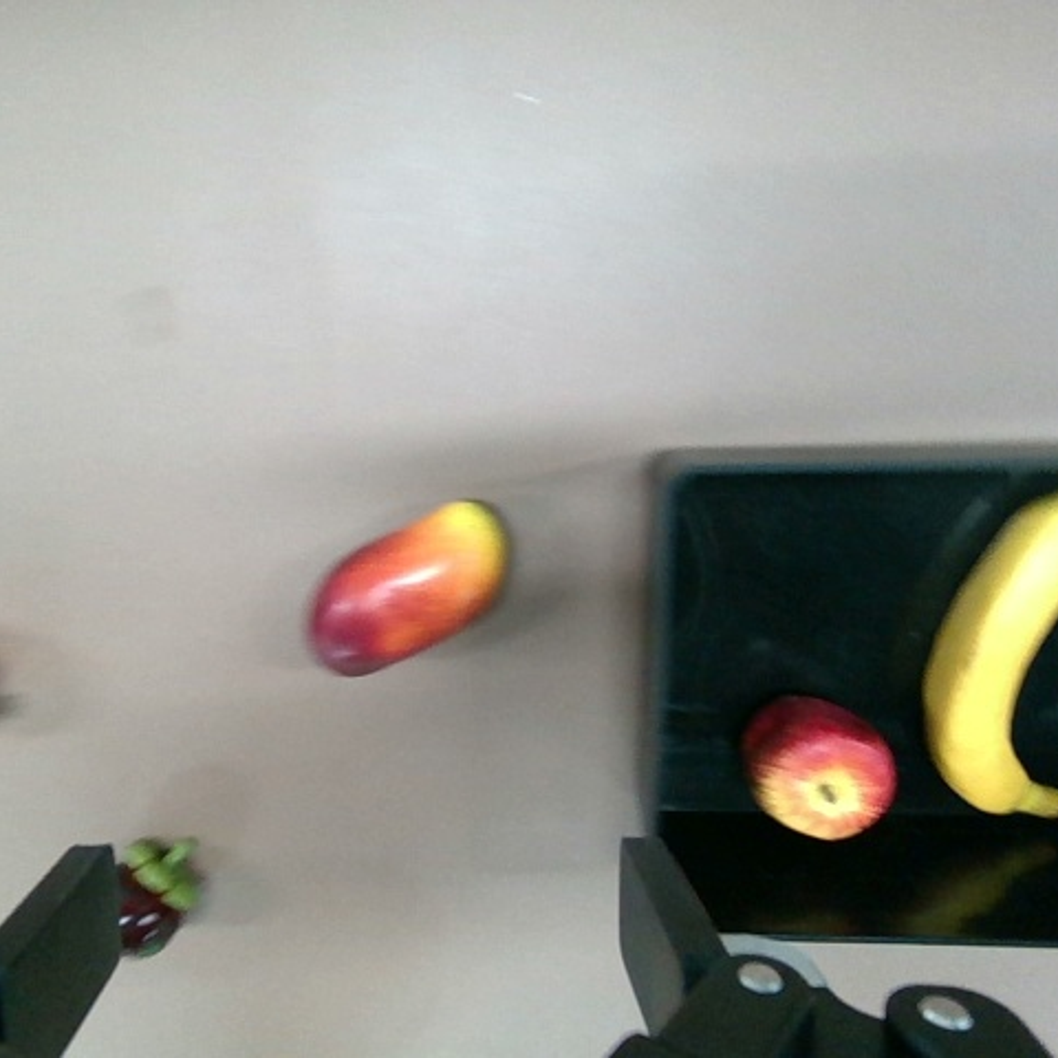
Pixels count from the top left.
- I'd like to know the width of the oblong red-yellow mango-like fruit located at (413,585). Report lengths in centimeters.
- About 6.2cm across.
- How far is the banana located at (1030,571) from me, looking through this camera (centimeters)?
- Somewhere near 42.9cm.
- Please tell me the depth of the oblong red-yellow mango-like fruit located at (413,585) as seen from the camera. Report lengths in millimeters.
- Close to 439mm.
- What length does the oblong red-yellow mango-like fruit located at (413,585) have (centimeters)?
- It measures roughly 11.9cm.
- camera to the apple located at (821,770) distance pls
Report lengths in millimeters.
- The camera is 434mm from the apple located at (821,770).
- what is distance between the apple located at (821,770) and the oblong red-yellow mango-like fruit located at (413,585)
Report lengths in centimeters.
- Looks like 22.9cm.
